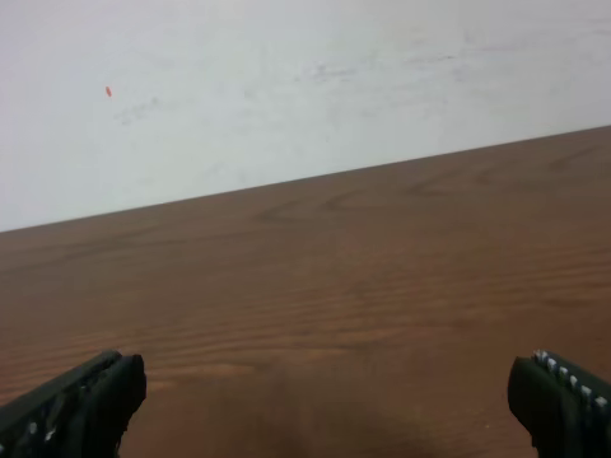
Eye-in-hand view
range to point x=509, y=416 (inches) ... 10.0
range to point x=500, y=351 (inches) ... 11.7
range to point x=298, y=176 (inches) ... 24.7
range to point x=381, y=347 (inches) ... 12.6
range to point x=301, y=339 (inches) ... 13.5
